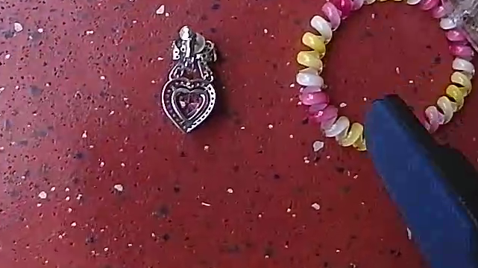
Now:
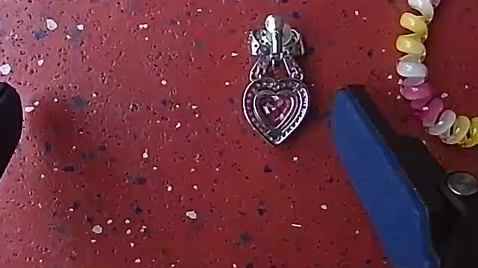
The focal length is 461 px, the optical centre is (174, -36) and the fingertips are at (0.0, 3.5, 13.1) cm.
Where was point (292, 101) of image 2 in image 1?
[203, 98]
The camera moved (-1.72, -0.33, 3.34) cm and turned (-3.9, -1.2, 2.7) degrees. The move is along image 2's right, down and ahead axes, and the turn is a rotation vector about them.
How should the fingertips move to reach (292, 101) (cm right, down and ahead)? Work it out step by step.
Match in image 1: (203, 98)
Lens distortion: too large to triangulate
Depth ≈ 11.9 cm
Right of the camera ≈ 3.2 cm
Down from the camera ≈ 3.8 cm
Offset = (right, down, depth) - fingertips = (3.2, 3.8, 11.9) - (0.0, 3.5, 13.1) = (3.2, 0.3, -1.2) cm
Would the fingertips close on that exact spot? maybe
